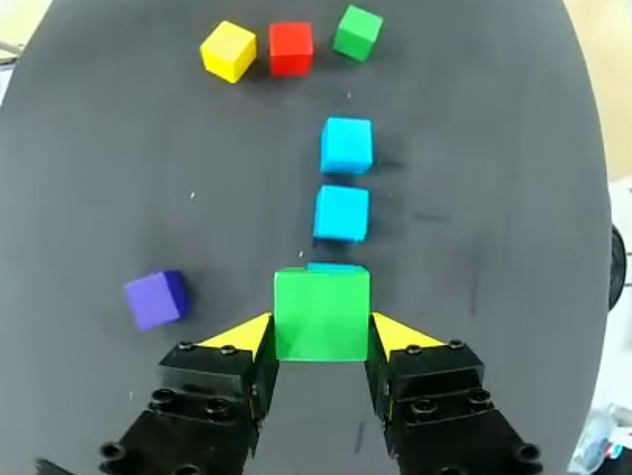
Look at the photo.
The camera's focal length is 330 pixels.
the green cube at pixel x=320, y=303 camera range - 3.9 in
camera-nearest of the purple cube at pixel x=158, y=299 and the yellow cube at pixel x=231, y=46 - the purple cube
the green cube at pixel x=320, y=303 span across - 1.2 in
